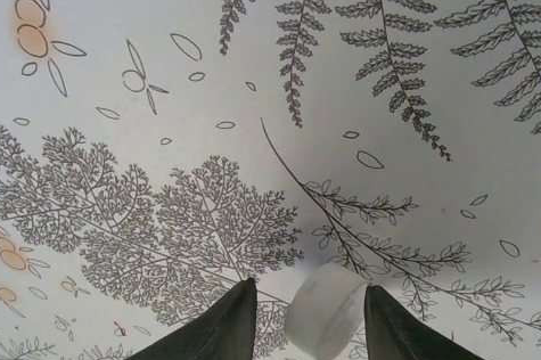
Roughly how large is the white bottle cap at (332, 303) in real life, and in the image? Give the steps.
True size ≈ 3.0 cm
Edges: (299, 349), (354, 274)
Size in the image = √((354 − 299)² + (349 − 274)²) = 93 px
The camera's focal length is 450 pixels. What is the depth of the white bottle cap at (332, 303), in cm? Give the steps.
Distance = focal length × true size ÷ size in the image = 450 × 3.0 ÷ 93 = 14.5 cm
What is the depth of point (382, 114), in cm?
12.3
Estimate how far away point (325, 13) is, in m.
0.111
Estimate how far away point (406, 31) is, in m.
0.110
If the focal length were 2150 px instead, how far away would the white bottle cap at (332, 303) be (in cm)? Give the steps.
Distance = focal length × true size ÷ size in the image = 2150 × 3.0 ÷ 93 = 69.4 cm
